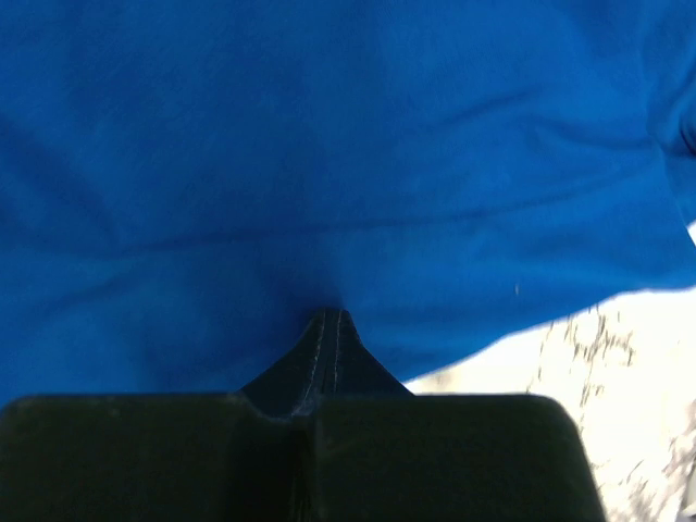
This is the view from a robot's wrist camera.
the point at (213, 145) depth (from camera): 0.118 meters
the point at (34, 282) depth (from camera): 0.119 meters
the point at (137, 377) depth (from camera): 0.140 meters
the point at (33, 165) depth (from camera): 0.107 meters
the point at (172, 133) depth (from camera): 0.114 meters
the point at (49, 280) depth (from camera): 0.120 meters
